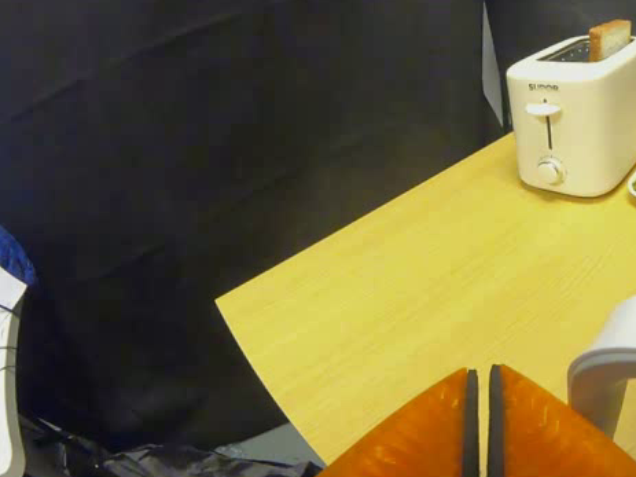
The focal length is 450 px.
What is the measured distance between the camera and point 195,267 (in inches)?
32.45

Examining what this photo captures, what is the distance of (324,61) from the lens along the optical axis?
749 millimetres

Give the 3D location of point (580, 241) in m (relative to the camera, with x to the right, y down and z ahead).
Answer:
(0.247, 0.007, 0.377)

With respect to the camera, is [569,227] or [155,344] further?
[155,344]

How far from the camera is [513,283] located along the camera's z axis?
371mm

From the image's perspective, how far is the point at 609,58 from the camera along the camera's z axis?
1.156 ft

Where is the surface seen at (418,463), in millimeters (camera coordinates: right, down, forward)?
(18, 61, 92)

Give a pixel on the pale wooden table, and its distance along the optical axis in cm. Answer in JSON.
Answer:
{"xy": [445, 276], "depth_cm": 42.0}

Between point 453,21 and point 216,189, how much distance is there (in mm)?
603

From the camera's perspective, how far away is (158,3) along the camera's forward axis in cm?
60.2

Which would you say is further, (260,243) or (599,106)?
(260,243)

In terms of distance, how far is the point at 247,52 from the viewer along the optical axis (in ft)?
2.283

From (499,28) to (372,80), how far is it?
348 mm

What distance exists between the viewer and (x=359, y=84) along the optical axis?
0.793 meters

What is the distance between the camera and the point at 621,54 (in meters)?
0.360

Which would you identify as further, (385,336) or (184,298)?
(184,298)

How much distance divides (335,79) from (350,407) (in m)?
0.646

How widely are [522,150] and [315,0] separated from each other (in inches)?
19.67
